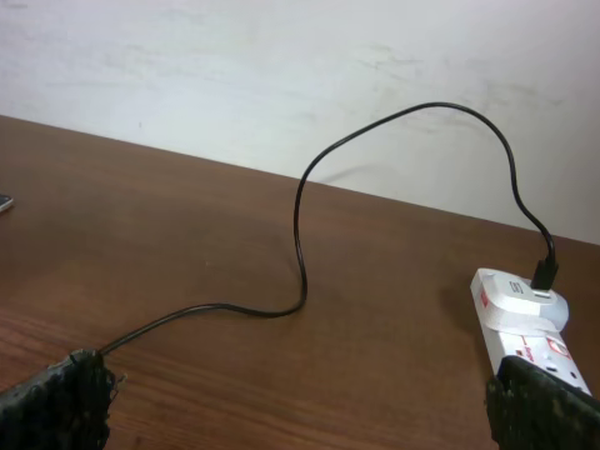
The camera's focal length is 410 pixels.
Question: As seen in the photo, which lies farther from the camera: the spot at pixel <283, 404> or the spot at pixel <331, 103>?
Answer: the spot at pixel <331, 103>

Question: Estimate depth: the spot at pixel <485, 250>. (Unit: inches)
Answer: 21.1 inches

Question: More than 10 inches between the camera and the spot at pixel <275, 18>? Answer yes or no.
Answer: yes

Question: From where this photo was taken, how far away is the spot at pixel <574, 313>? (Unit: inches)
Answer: 17.4 inches

